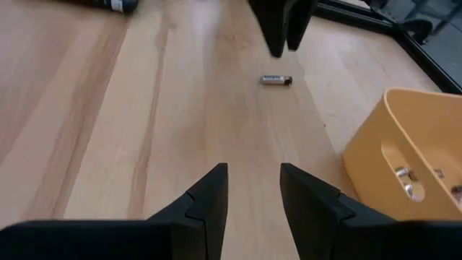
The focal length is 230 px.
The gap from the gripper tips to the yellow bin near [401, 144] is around 13 centimetres.
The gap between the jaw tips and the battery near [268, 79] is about 20 centimetres.
